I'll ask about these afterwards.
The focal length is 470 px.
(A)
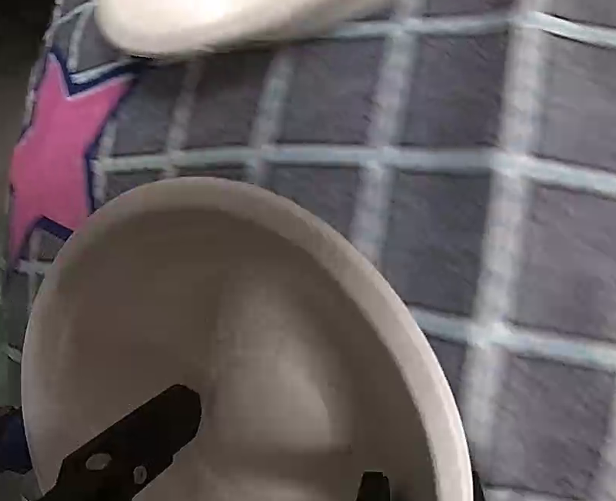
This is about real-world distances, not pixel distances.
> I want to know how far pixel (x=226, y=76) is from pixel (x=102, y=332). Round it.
11 cm
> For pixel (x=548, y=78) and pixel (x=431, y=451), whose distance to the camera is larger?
pixel (x=548, y=78)
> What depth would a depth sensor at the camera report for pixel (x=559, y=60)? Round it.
12 cm
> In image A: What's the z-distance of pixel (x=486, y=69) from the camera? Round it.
13 cm
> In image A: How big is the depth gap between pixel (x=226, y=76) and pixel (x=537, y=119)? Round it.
5 cm
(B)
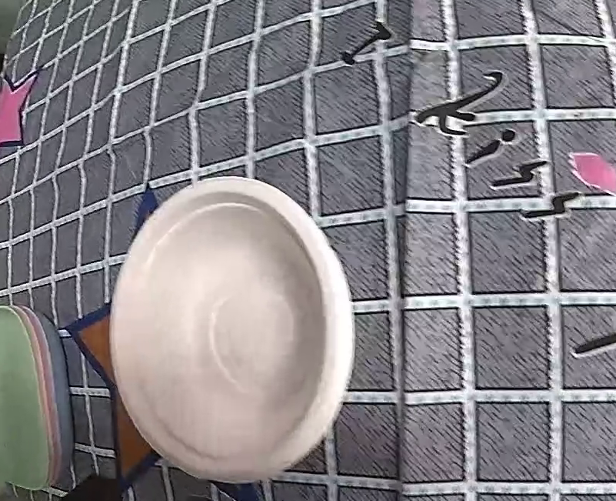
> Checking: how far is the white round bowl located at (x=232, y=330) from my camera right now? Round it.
24 cm
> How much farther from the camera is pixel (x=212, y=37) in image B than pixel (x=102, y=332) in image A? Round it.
15 cm
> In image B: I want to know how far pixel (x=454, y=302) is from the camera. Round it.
20 cm
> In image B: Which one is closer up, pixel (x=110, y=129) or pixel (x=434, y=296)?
pixel (x=434, y=296)
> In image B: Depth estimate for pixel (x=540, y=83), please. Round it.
19 cm
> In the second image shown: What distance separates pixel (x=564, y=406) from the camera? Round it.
17 cm
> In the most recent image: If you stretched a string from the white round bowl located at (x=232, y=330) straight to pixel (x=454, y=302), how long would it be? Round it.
11 cm
